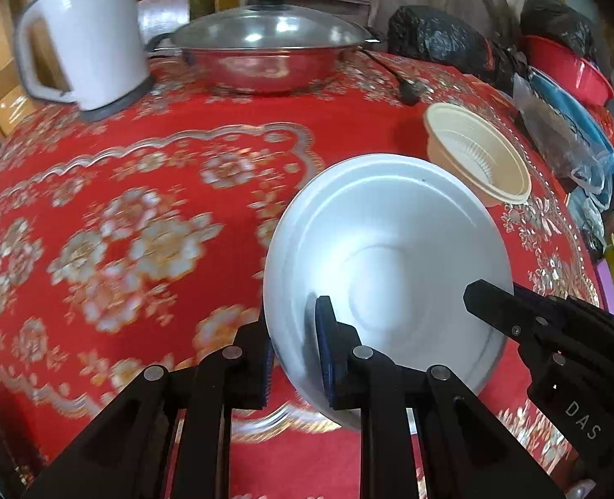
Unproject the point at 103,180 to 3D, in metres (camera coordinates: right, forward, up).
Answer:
(-0.209, 0.196, 0.070)

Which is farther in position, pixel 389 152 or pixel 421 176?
pixel 389 152

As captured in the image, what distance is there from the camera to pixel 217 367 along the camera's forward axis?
70 mm

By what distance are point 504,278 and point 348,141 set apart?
196 millimetres

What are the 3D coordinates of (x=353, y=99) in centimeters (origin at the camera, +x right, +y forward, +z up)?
(6.2, 28.9, 19.3)

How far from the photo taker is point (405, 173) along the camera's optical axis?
129 mm

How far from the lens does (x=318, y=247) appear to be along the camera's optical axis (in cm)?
12.9

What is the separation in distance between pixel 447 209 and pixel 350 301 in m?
0.079

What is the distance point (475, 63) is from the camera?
475 mm

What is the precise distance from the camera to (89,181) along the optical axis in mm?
194

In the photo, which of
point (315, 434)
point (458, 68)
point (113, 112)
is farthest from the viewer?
point (458, 68)

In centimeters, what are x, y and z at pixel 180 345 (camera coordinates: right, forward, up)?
(-8.2, 14.5, -6.3)

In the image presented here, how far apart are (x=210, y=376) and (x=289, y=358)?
0.108 feet

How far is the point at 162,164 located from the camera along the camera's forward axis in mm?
210

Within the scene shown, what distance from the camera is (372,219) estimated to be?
0.467 ft

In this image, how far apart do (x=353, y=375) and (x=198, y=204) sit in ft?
0.575

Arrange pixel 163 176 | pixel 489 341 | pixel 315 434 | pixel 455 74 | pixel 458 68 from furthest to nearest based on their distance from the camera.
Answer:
pixel 458 68 > pixel 455 74 > pixel 163 176 > pixel 315 434 > pixel 489 341

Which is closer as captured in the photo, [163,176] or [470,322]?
[470,322]

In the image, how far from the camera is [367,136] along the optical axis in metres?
0.254

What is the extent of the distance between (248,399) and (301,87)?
0.311 m

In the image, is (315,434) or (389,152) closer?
(315,434)

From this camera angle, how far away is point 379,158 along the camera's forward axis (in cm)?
12.4
